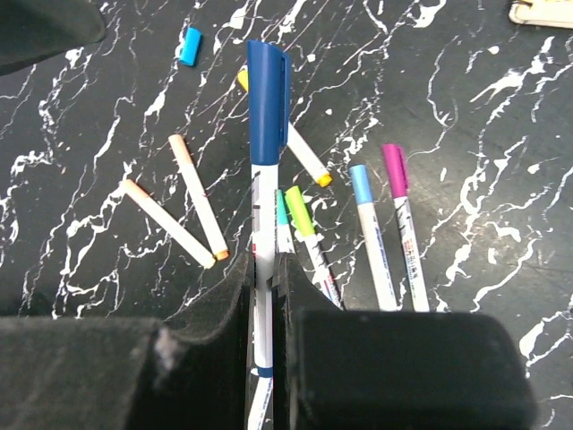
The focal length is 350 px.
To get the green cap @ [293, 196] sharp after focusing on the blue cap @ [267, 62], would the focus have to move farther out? yes
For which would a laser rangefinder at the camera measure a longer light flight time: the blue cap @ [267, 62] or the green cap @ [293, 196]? the green cap
